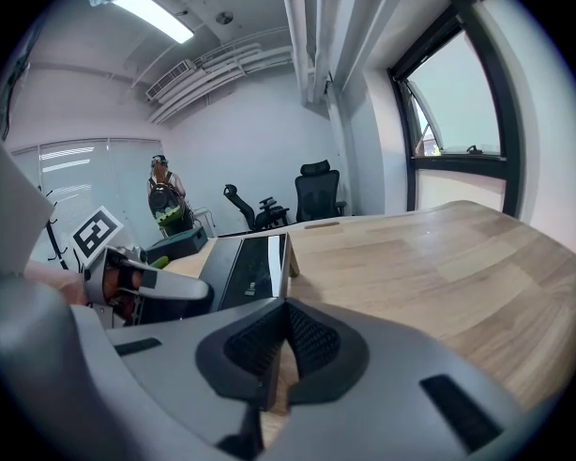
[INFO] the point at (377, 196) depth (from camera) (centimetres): 123.5
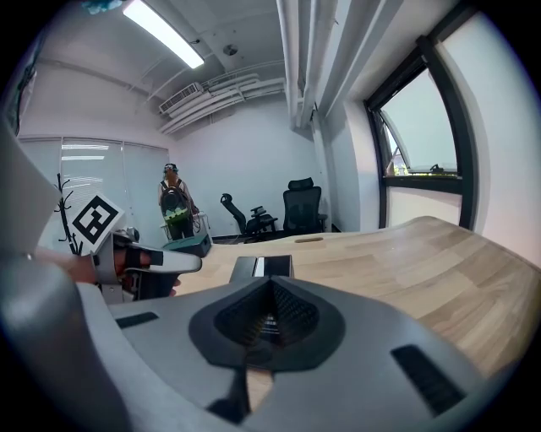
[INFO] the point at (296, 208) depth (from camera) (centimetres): 157.0
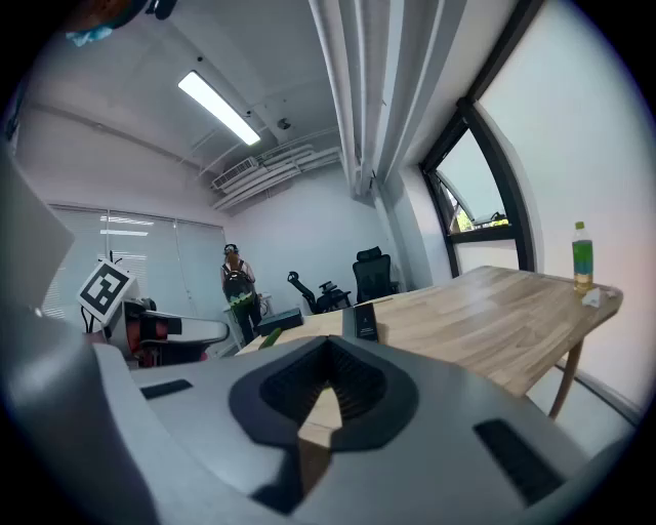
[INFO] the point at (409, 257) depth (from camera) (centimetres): 203.6
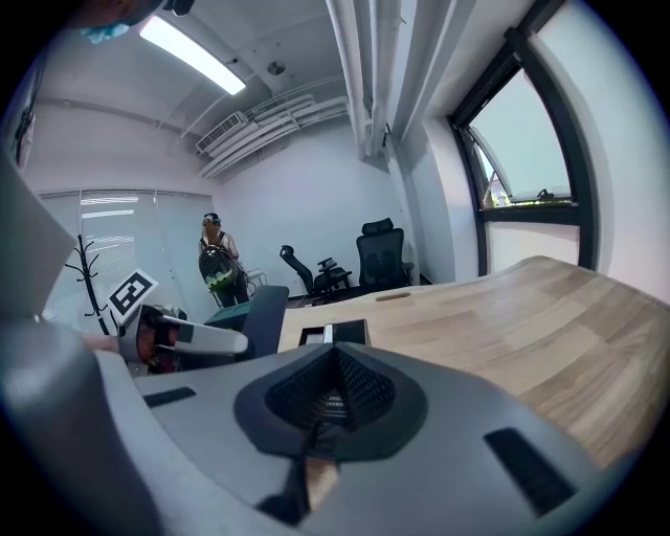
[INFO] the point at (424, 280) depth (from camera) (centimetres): 191.3
